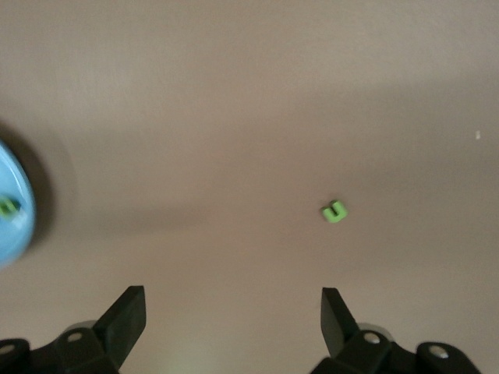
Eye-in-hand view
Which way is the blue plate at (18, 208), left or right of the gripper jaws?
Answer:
left
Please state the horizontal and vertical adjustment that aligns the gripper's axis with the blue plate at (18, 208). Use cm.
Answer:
left 27.3 cm; up 2.3 cm
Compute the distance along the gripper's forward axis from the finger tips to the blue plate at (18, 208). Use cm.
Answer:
20.1 cm
